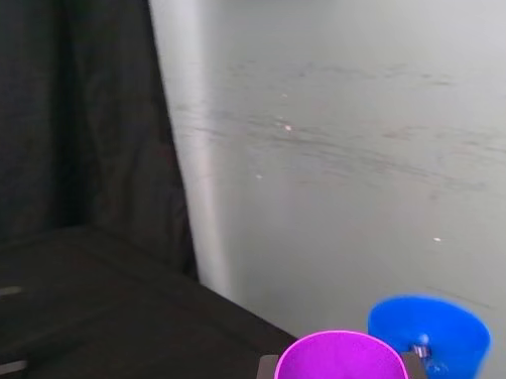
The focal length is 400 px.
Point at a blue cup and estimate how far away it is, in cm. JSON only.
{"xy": [406, 321], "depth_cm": 22.9}
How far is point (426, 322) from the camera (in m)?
0.23
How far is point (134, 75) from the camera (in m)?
0.78
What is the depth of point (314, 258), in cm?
83.0
